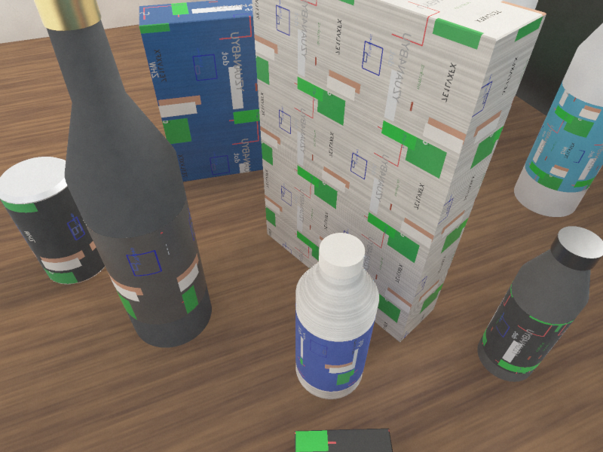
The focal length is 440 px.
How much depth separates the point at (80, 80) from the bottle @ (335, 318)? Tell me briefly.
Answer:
5 centimetres.
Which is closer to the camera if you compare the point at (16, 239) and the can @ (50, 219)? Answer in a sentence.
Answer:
That's the can @ (50, 219).
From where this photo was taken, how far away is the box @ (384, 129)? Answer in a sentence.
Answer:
I'd say 30 centimetres.
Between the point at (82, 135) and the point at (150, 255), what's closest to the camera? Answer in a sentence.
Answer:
That's the point at (82, 135).
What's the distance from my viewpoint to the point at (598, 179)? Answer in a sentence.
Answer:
That's 60 centimetres.
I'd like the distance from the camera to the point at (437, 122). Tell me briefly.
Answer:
27 centimetres, roughly.
